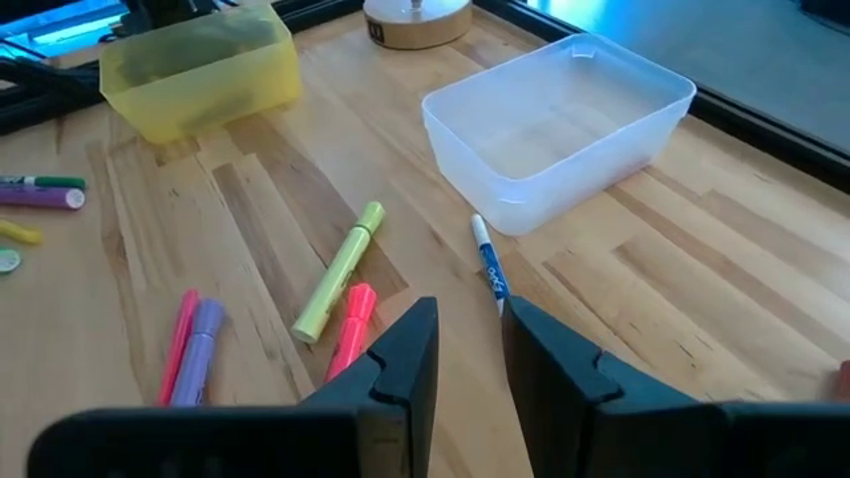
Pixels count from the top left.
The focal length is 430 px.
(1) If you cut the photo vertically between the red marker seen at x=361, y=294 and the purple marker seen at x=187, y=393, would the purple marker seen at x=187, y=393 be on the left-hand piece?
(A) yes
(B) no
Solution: (A)
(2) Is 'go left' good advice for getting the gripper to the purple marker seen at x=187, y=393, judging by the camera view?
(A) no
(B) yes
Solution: (B)
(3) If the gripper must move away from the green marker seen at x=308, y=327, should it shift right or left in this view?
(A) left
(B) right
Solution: (B)
